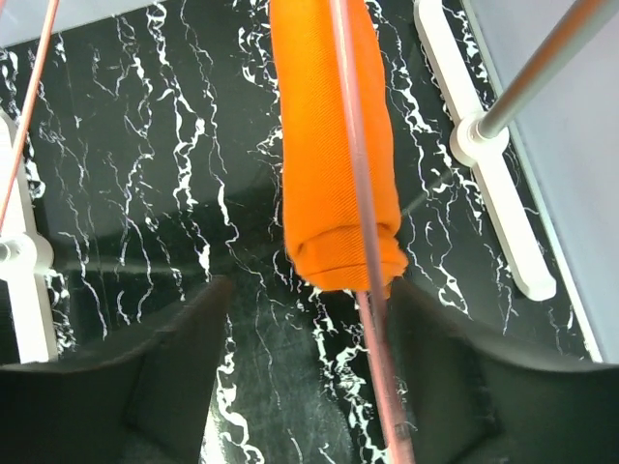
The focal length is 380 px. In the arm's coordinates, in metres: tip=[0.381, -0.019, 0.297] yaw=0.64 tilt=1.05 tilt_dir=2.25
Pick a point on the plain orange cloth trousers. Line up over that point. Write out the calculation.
Plain orange cloth trousers: at (323, 237)
Going straight down, the gripper lands at: (328, 297)
Offset right in the picture ≈ 0.005 m
Offset up in the picture ≈ 0.024 m
Picture right, in the arm's axes = (cos(yaw), sin(yaw)) = (cos(0.64), sin(0.64)) = (0.802, 0.597)
Picture up, in the arm's axes = (-sin(yaw), cos(yaw)) = (-0.597, 0.802)
Move = offset right * picture right + offset up * picture up = 0.005 * (0.802, 0.597) + 0.024 * (-0.597, 0.802) = (-0.010, 0.022) m
New position = tip + move = (0.381, -0.019) + (-0.010, 0.022) = (0.371, 0.003) m
Length of the move = sqrt((-0.010)^2 + 0.022^2) = 0.024 m
Lined up already (within 0.02 m)? 0.024 >= 0.02, so no
